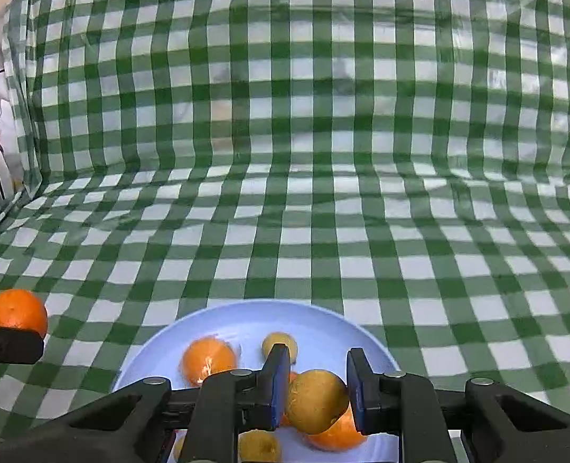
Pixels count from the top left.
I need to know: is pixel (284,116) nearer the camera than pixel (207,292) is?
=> No
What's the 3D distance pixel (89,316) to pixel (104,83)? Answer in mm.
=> 408
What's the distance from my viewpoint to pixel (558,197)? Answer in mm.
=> 500
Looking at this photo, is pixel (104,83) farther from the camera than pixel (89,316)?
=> Yes
